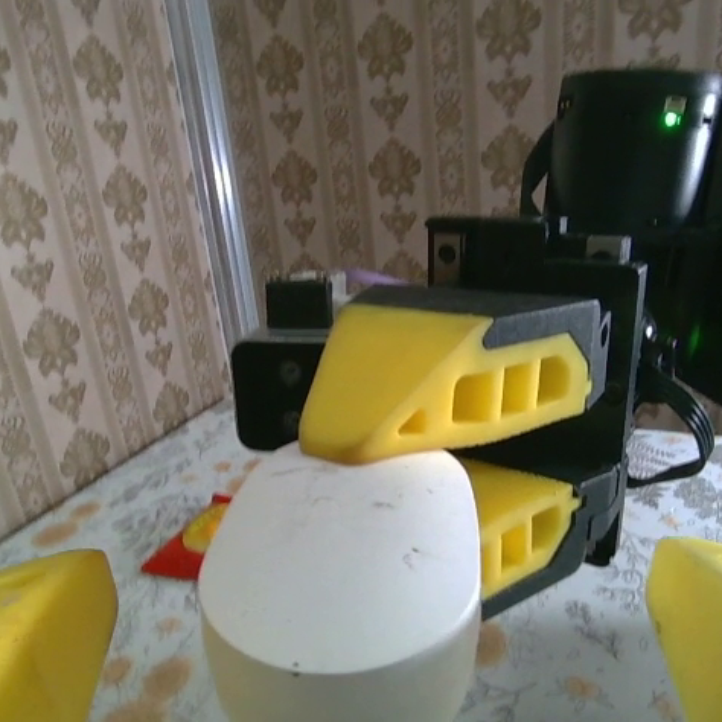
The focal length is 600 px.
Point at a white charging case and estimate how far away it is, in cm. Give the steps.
Pixel: (340, 578)
Endpoints: (198, 582), (479, 582)
Apparent span = 479 - 198 = 281 px
Physical span ≈ 3.7 cm
Depth = focal length × physical span / apparent span = 600 × 3.7 / 281 = 7.9 cm
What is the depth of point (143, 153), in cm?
71.9
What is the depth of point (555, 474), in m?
0.15
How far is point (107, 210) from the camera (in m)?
0.67
